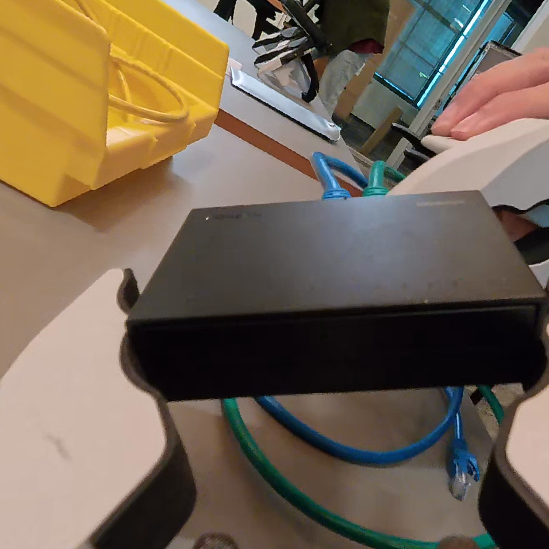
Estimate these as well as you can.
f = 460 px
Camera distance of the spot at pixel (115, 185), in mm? 342
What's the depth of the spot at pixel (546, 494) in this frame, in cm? 5.9
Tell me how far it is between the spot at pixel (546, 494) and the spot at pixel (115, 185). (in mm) 329
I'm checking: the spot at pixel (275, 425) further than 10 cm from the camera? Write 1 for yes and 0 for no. 1
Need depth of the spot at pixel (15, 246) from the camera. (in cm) 24.3
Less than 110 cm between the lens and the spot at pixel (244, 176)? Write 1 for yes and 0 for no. 1
